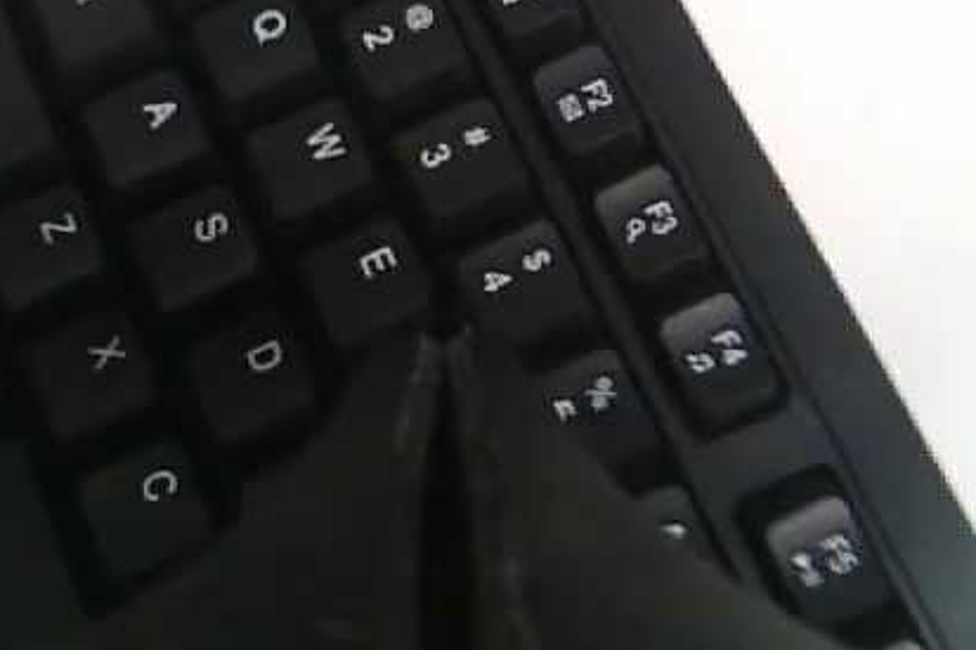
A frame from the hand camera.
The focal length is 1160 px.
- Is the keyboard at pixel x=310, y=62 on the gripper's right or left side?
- left
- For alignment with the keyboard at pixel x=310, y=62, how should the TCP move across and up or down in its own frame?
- left 0.017 meters, up 0.029 meters
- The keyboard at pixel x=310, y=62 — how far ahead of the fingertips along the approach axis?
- 0.056 meters
